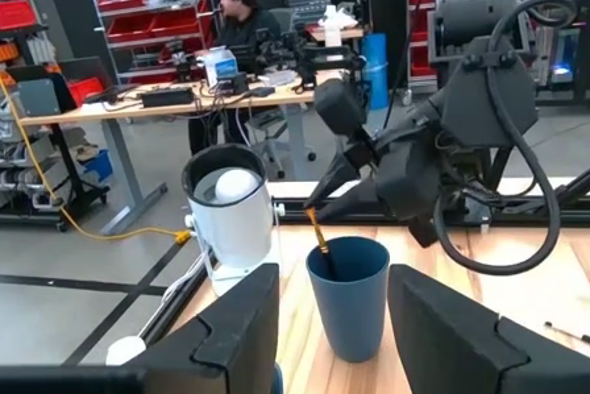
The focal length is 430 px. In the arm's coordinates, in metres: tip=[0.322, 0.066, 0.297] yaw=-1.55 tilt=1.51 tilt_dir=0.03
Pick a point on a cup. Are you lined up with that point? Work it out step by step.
Cup: at (348, 294)
Where the gripper would land, going straight down: below the picture
Error right in the picture ~ 0.015 m
Error up in the picture ~ 0.257 m
Picture right, in the arm's axes = (cos(yaw), sin(yaw)) = (cos(-1.55), sin(-1.55)) = (0.021, -1.000)
Picture up, in the arm's axes = (-sin(yaw), cos(yaw)) = (1.000, 0.021)
Move = error right * picture right + error up * picture up = 0.015 * (0.021, -1.000) + 0.257 * (1.000, 0.021) = (0.257, -0.010) m
Goal = tip + move = (0.322, 0.066) + (0.257, -0.010) = (0.579, 0.056) m
Length of the move = sqrt(0.257**2 + (-0.010)**2) = 0.257 m
Lined up (within 0.02 m)? 0.257 >= 0.02, so no
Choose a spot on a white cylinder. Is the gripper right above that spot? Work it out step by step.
White cylinder: at (228, 222)
Where the gripper would land, going straight down: below the picture
Error right in the picture ~ -0.115 m
Error up in the picture ~ 0.382 m
Picture right, in the arm's axes = (cos(yaw), sin(yaw)) = (cos(-1.55), sin(-1.55)) = (0.021, -1.000)
Picture up, in the arm's axes = (-sin(yaw), cos(yaw)) = (1.000, 0.021)
Move = error right * picture right + error up * picture up = -0.115 * (0.021, -1.000) + 0.382 * (1.000, 0.021) = (0.380, 0.123) m
Goal = tip + move = (0.322, 0.066) + (0.380, 0.123) = (0.702, 0.189) m
Length of the move = sqrt(0.380**2 + 0.123**2) = 0.399 m
Lined up (within 0.02 m)? 0.399 >= 0.02, so no
